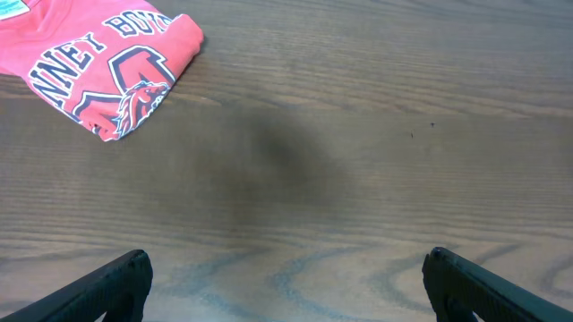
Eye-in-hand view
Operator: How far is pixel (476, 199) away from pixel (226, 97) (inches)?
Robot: 13.7
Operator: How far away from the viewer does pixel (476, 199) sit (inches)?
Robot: 14.3
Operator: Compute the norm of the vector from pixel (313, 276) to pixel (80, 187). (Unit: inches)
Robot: 11.0
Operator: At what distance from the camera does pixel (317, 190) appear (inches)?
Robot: 13.7
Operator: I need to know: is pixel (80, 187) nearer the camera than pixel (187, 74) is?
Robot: yes
